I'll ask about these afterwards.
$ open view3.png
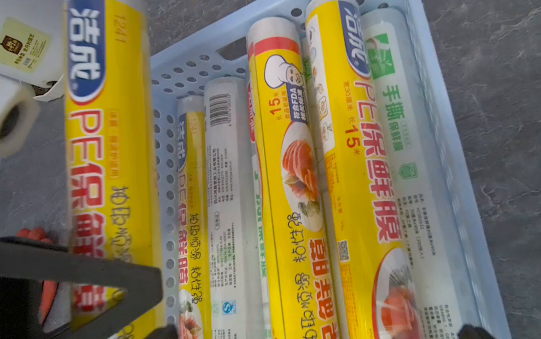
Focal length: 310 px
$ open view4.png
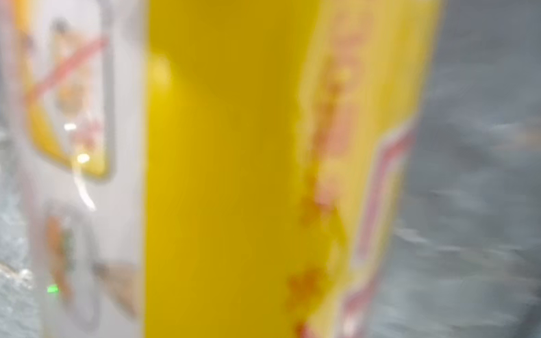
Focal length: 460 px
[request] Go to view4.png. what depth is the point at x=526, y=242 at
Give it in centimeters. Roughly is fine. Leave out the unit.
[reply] 16
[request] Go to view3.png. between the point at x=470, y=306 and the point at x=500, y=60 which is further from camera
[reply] point at x=500, y=60
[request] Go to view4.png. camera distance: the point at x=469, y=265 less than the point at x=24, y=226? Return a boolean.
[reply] False
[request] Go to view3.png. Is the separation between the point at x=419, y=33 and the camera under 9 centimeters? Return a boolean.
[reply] False
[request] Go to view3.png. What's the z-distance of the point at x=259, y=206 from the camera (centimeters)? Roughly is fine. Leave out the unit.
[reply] 24
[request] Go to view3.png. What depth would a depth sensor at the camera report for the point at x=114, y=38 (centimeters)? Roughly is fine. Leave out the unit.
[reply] 16
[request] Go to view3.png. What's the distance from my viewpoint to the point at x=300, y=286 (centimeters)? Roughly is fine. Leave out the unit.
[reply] 17
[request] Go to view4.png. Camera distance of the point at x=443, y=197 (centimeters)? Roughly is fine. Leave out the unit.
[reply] 15
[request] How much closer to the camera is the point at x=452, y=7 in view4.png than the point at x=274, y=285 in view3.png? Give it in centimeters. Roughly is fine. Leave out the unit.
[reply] 5
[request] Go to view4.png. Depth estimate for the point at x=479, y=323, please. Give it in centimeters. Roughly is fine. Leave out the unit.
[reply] 17
